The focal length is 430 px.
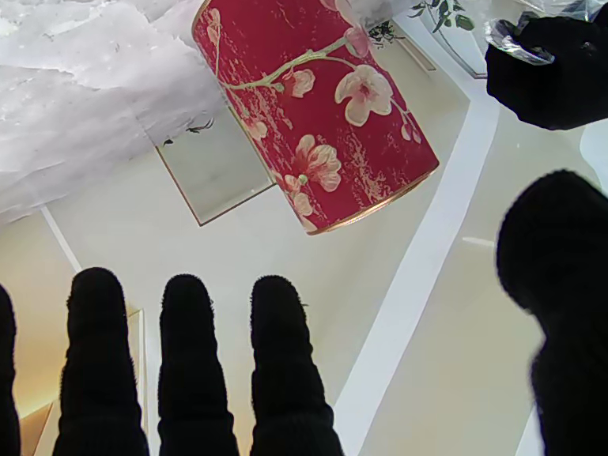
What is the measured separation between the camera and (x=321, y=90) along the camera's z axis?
11.05 inches

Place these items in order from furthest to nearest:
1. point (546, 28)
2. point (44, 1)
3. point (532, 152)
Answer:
point (532, 152) → point (546, 28) → point (44, 1)

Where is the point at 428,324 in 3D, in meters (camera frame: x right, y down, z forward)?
(0.164, 0.132, 0.624)

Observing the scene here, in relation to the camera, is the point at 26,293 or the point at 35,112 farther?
the point at 26,293

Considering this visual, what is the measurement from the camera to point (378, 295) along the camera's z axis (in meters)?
0.61

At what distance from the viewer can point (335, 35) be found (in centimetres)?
28.3

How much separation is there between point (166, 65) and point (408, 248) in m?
0.43

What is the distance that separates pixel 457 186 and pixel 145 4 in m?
0.54

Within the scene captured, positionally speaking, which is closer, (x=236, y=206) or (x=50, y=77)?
(x=50, y=77)

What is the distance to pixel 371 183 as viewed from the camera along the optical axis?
0.28 meters

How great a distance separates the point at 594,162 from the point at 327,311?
55.9 centimetres

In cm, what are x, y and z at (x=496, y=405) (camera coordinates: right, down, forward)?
(24.9, 23.6, 62.2)

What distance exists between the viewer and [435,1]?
0.64m

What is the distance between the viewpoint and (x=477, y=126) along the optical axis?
70.5cm

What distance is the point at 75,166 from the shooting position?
412 mm

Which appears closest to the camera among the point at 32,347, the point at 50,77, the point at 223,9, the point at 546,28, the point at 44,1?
the point at 44,1

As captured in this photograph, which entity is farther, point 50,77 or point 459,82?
point 459,82

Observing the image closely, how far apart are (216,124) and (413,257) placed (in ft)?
1.07

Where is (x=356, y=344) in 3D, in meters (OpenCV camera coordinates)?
(0.067, 0.156, 0.596)

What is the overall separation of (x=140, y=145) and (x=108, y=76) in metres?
0.24

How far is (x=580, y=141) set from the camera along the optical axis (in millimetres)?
842

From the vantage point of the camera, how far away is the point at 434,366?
2.018ft

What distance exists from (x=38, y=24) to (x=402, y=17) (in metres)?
0.53
